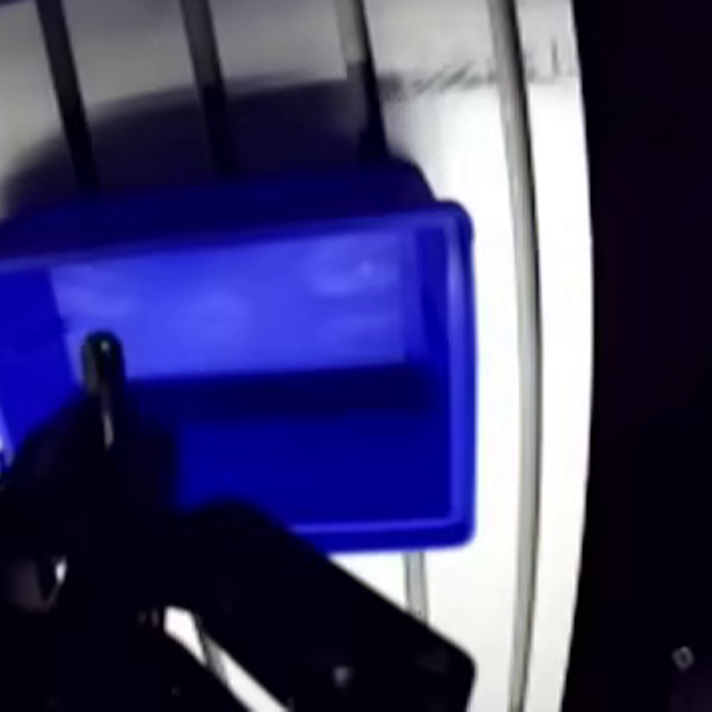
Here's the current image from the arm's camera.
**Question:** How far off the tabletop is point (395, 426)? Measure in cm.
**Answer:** 1.9 cm

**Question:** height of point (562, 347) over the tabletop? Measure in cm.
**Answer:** 0.0 cm

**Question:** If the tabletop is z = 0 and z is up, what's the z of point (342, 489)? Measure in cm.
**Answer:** 5.1 cm

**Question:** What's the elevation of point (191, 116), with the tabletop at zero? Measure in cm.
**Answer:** 0.0 cm

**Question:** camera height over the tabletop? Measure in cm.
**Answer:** 25.6 cm

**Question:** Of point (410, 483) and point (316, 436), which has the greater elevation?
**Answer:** Point (410, 483)

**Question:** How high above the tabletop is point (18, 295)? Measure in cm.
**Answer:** 1.9 cm

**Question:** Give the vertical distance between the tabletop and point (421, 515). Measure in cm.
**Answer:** 6.7 cm

